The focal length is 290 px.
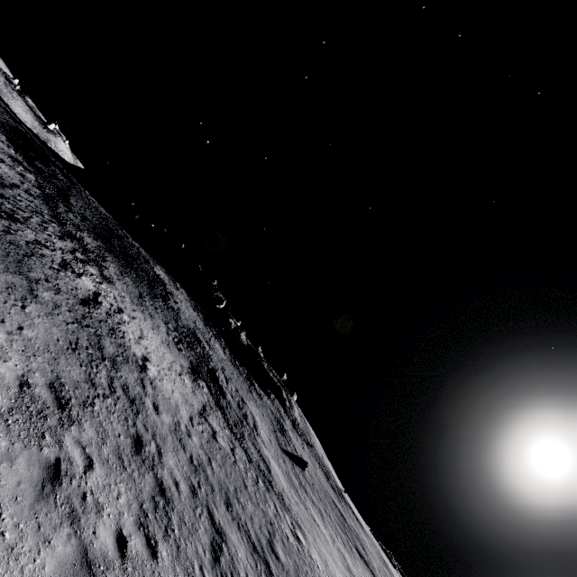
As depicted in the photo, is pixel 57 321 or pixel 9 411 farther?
pixel 57 321

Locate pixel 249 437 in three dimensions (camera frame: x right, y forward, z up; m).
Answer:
(-3.66, 26.89, -13.91)

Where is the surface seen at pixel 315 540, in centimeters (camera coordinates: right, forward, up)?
(205, 2220, -1939)

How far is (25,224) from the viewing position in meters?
15.0

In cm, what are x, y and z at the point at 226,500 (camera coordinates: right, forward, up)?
(-270, 1263, -930)

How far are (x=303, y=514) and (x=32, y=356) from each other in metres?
26.0

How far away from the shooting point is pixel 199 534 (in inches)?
345

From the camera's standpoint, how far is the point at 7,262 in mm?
10328

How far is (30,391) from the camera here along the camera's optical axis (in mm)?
6699

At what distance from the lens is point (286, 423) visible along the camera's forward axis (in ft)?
176

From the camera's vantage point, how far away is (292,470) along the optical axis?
34.0 metres

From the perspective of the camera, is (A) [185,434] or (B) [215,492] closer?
(B) [215,492]

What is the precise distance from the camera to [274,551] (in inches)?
521

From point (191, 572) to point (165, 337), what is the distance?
65.3 ft

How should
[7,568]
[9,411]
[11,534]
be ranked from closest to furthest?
[7,568] < [11,534] < [9,411]

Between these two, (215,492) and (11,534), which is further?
(215,492)

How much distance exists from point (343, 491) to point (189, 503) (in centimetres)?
7007

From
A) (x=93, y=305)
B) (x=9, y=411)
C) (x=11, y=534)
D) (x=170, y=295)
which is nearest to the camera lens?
(x=11, y=534)

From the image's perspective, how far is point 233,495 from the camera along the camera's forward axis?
45.0ft

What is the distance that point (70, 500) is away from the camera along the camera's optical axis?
5492 mm

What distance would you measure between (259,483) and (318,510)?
61.8 feet

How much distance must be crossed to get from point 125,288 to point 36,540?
23.4m

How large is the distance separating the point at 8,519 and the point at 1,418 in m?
1.99
